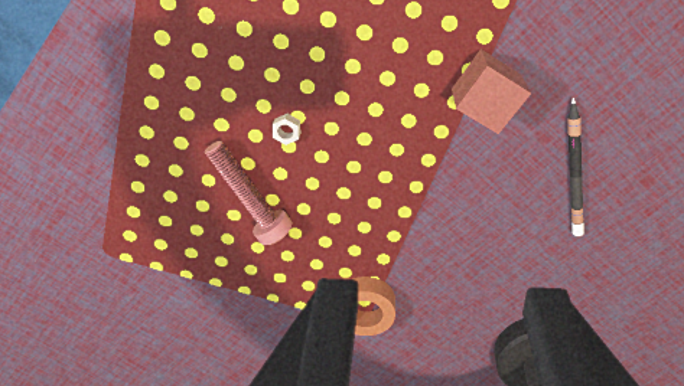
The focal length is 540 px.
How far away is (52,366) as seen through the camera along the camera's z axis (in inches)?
23.82

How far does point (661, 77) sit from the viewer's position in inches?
14.52

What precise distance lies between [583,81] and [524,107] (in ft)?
0.15

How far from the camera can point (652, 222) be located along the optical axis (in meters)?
0.44

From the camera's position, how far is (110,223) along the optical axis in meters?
0.49

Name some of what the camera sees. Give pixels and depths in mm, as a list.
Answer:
- pen (575, 170): 408 mm
- block (489, 91): 350 mm
- bolt (251, 196): 437 mm
- nut (286, 136): 421 mm

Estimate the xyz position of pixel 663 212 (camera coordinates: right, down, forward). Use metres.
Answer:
(0.270, 0.016, 0.431)

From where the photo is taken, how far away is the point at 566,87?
381 millimetres

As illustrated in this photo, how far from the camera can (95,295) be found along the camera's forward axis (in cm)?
54.4

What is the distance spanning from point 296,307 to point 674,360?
376 mm

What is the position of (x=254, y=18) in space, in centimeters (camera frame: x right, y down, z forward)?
(-5.9, -12.4, 37.8)

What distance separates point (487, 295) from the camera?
49.9 cm

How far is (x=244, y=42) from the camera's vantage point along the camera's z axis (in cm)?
38.9
